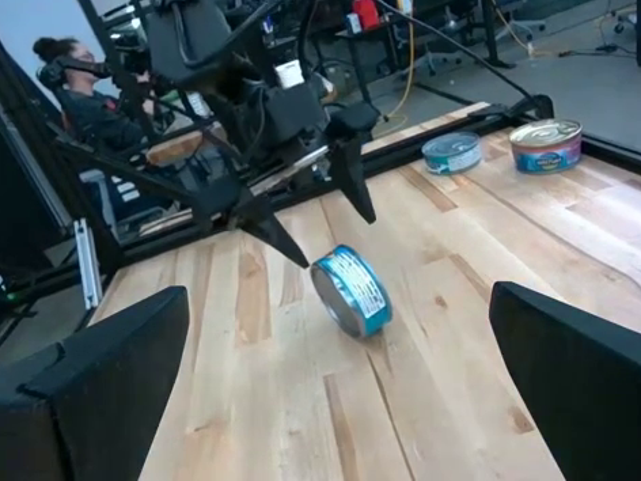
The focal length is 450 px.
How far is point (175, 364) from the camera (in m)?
0.10
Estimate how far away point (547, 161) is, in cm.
56.2
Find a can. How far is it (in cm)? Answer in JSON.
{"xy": [348, 286], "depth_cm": 37.8}
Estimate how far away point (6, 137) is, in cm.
372.2
